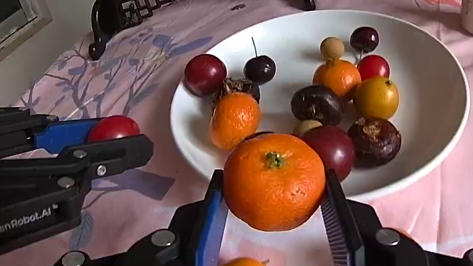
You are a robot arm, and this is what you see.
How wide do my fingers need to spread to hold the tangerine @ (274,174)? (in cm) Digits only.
3.5

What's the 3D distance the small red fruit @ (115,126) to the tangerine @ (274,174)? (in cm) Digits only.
10.7

